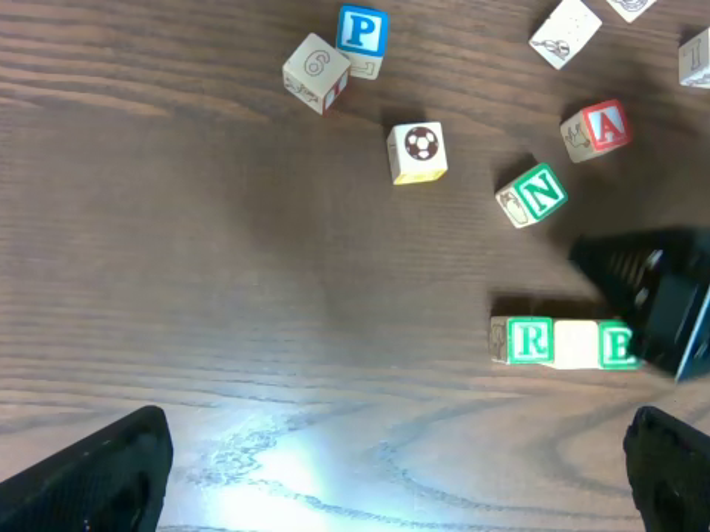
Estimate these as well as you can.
**Would a 2 centimeters slot accommodate the ball-picture cube located at (414, 141) widthwise?**
No

**How far does the camera sit from the ball-picture cube located at (414, 141), in centimeters?**
About 29.4 centimeters.

